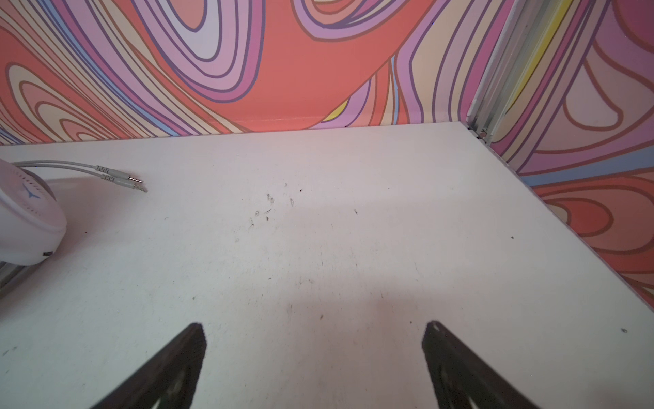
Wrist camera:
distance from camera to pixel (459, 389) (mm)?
78mm.
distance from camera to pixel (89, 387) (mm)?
153mm.
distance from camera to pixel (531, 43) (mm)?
316mm.
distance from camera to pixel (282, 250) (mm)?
221mm.
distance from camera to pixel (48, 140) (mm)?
428mm.
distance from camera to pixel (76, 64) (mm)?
355mm.
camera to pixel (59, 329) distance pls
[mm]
180mm.
